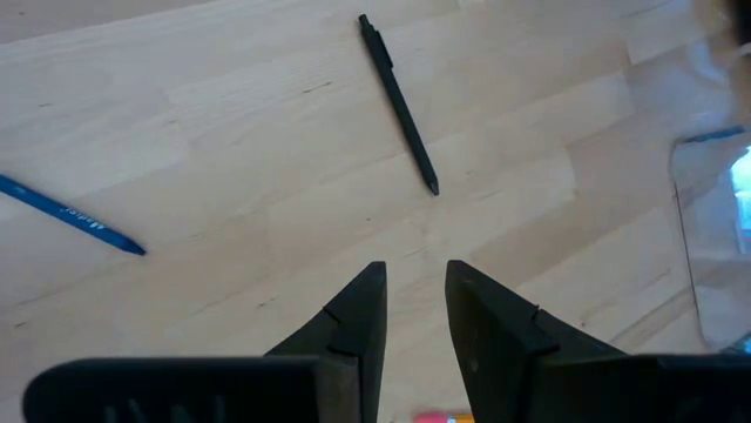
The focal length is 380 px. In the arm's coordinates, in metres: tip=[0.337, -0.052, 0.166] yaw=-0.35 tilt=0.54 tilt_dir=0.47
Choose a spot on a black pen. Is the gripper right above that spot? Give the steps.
Black pen: pixel (371, 35)
Where the gripper would land: (301, 250)
Offset right in the picture ≈ 0.048 m
Offset up in the picture ≈ 0.159 m
Picture right, in the arm's axes = (cos(yaw), sin(yaw)) = (cos(-0.35), sin(-0.35)) = (0.939, -0.343)
Picture up, in the arm's axes = (-sin(yaw), cos(yaw)) = (0.343, 0.939)
Move = offset right · picture right + offset up · picture up = 0.048 · (0.939, -0.343) + 0.159 · (0.343, 0.939) = (0.100, 0.133) m
Target = tip + move = (0.337, -0.052) + (0.100, 0.133) = (0.437, 0.081) m
Distance to move = √(0.100² + 0.133²) = 0.166 m
Lined up (within 0.02 m)? 0.166 ≥ 0.02, so no
